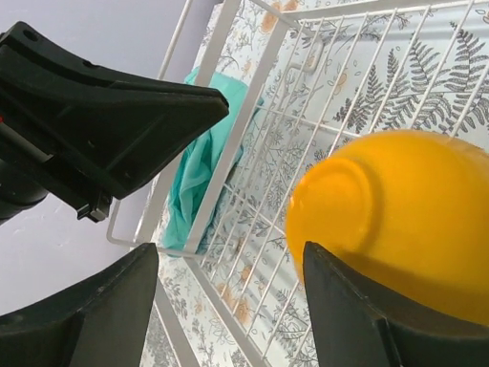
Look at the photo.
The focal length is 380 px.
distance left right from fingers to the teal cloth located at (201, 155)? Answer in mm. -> Left 39 millimetres.
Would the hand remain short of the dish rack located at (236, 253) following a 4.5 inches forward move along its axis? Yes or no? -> Yes.
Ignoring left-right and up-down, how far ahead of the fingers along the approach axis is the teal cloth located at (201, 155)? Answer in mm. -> Approximately 269 millimetres.
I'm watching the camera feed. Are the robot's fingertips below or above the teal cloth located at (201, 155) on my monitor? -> Below.
